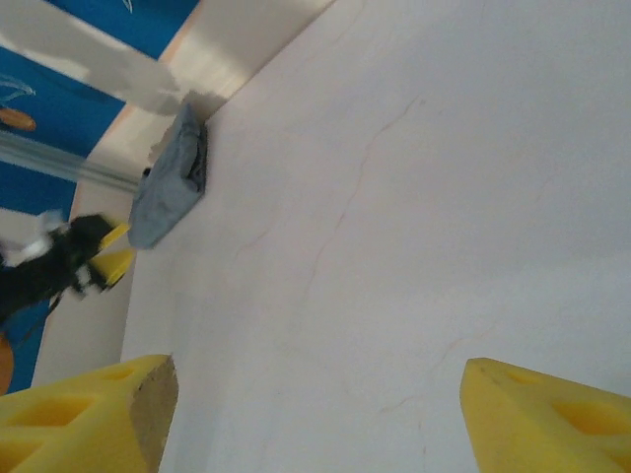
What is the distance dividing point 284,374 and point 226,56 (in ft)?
1.512

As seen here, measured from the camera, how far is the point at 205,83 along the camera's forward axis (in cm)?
62.8

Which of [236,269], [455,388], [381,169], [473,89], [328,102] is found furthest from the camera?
[236,269]

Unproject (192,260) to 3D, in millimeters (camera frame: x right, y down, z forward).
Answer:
(-192, 38, 615)

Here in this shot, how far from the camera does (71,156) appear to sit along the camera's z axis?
0.821 m

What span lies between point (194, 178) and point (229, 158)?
0.075 m

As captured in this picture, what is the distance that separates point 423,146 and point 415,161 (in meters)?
0.014

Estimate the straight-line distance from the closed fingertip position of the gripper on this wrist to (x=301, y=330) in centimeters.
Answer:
30.4

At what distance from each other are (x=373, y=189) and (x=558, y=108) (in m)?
0.158

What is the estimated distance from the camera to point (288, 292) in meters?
0.421

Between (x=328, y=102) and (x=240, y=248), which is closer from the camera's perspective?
(x=328, y=102)

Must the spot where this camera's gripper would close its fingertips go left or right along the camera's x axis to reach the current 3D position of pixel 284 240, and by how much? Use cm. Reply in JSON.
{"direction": "left", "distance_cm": 3.5}

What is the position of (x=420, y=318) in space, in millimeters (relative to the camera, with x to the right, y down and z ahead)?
(82, 63, 297)

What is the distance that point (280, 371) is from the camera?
39.9cm

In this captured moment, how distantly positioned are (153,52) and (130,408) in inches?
24.29

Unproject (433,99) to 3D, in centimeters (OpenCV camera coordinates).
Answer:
(10.5, -12.1, 33.9)

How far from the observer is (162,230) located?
2.350ft

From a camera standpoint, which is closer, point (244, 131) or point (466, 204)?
point (466, 204)

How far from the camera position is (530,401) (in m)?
0.069

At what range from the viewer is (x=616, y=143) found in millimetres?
229

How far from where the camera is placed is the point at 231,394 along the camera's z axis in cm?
45.4

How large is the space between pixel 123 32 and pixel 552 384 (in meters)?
0.640

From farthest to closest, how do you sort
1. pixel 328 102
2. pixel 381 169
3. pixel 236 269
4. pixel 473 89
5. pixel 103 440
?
pixel 236 269, pixel 328 102, pixel 381 169, pixel 473 89, pixel 103 440

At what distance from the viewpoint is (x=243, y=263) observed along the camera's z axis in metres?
0.503

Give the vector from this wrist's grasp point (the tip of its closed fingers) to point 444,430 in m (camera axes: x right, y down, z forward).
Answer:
(0.088, 0.099, 0.169)

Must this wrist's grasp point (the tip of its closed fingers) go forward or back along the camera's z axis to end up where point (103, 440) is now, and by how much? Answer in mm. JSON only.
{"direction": "back", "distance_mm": 30}

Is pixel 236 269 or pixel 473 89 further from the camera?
pixel 236 269
